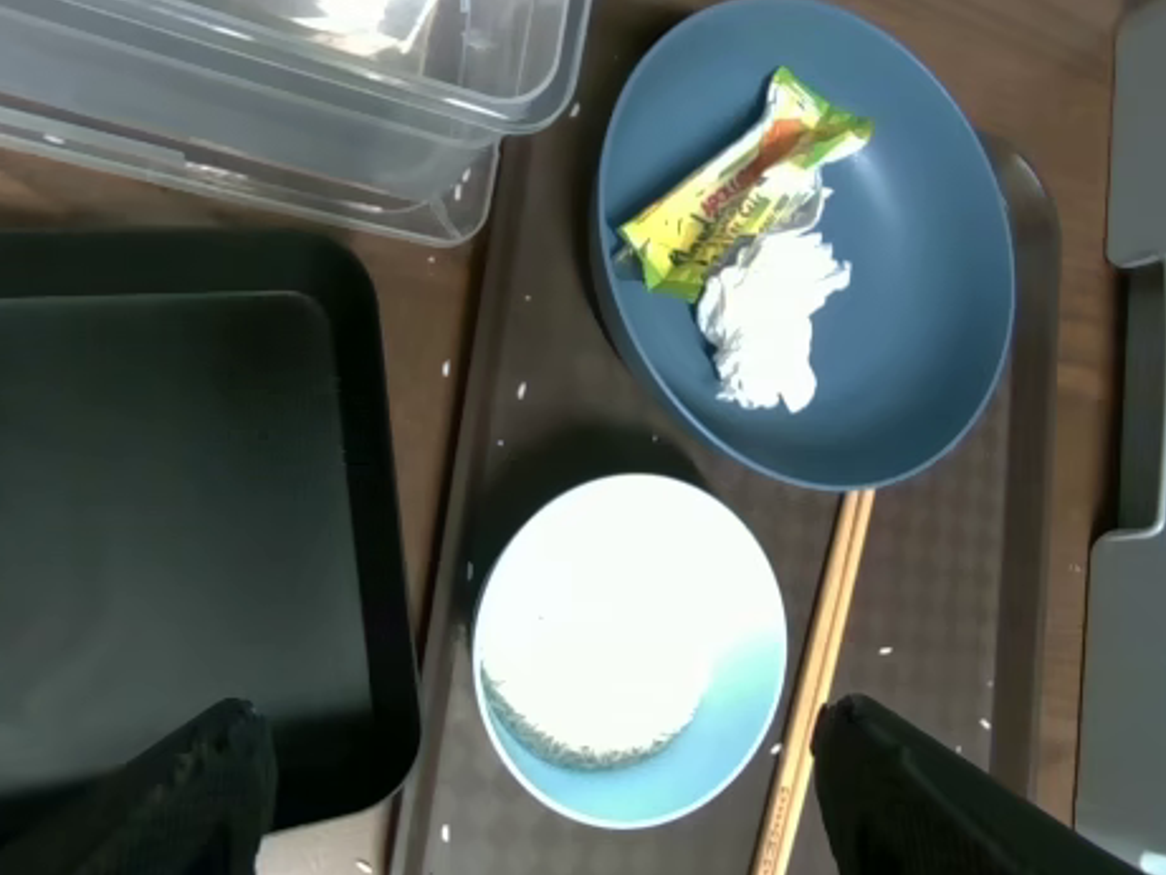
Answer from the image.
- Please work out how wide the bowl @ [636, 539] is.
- About 4.5 inches.
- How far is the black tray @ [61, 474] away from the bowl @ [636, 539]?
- About 7.9 inches.
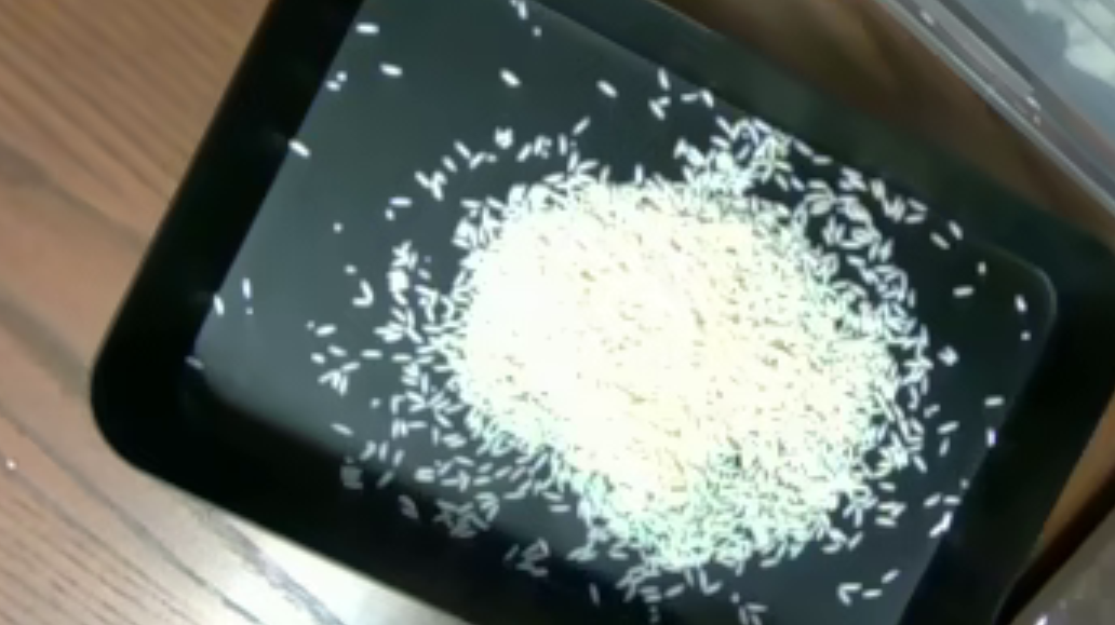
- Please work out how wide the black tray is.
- About 7.8 inches.
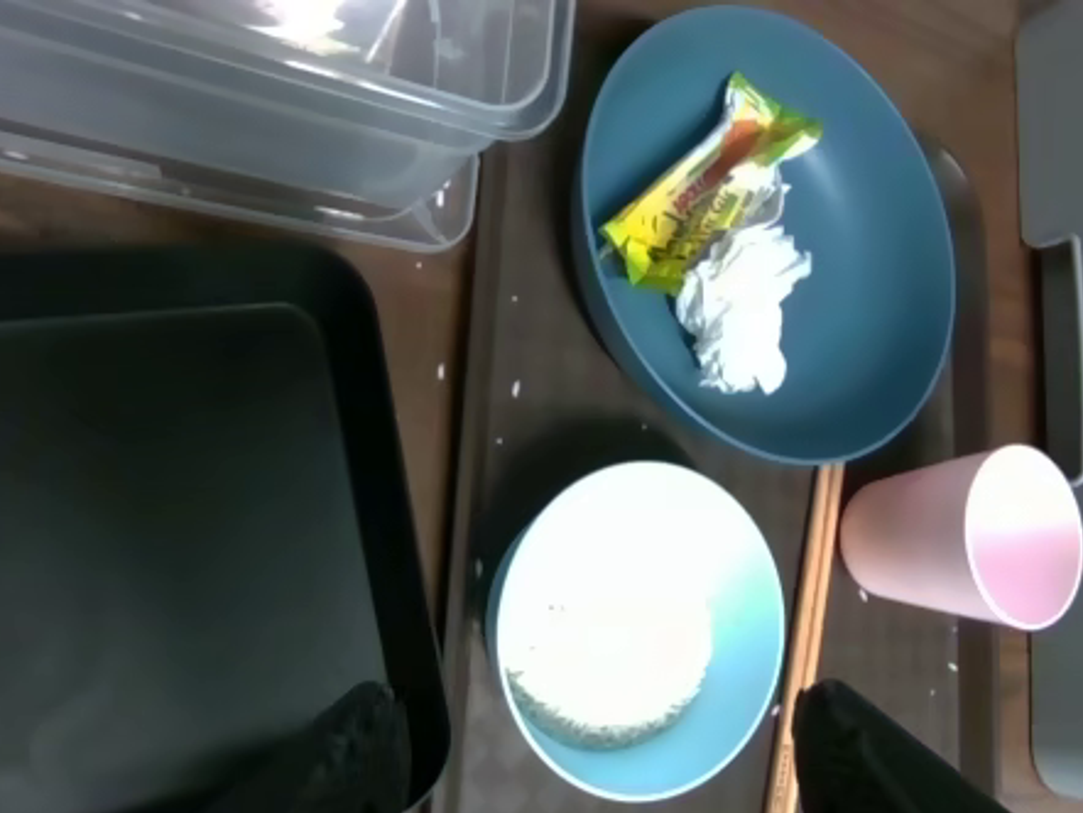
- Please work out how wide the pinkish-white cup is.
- About 2.6 inches.
